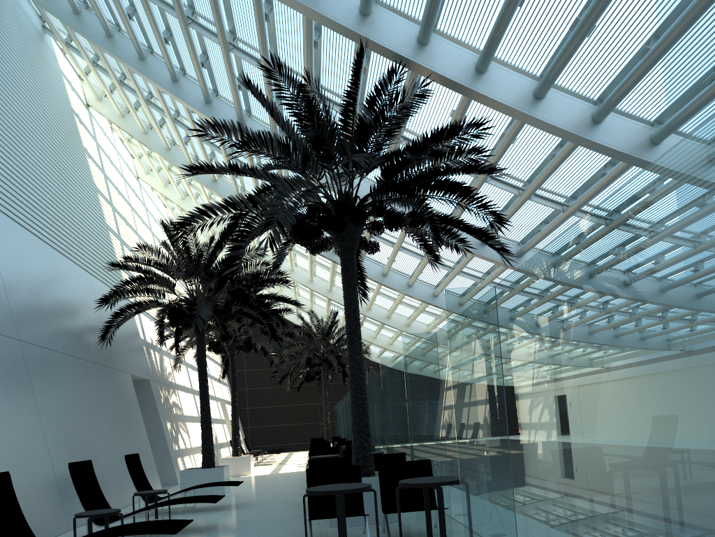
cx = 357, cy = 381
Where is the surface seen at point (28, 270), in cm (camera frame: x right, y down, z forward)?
(-620, -211, 1149)

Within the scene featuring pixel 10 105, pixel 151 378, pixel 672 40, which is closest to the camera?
pixel 672 40

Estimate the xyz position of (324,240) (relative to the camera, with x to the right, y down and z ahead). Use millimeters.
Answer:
(-540, -2294, 9912)

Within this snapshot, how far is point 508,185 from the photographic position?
12.3 meters

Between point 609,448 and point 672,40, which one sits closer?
point 609,448

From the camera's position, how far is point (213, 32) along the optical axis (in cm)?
1208

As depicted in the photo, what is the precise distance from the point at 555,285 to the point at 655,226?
132cm

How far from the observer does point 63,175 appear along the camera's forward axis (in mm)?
15617

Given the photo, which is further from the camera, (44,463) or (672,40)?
(44,463)

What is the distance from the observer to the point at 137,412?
629 inches

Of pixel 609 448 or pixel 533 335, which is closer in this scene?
pixel 609 448

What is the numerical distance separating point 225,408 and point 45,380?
922 inches

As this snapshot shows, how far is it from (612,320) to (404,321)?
77.9 ft

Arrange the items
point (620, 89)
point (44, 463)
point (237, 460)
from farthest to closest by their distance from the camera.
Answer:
point (237, 460)
point (44, 463)
point (620, 89)

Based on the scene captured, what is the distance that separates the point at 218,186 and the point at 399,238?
24.9ft

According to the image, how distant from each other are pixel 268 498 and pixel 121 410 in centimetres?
467

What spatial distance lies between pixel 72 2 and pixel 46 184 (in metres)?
4.54

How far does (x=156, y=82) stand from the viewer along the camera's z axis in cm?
1495

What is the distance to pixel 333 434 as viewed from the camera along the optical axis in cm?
3935

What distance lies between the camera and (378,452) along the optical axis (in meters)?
13.5

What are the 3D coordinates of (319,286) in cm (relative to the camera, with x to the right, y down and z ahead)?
(-170, -426, 2718)

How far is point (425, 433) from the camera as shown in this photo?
8650mm

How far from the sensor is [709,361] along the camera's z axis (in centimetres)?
285
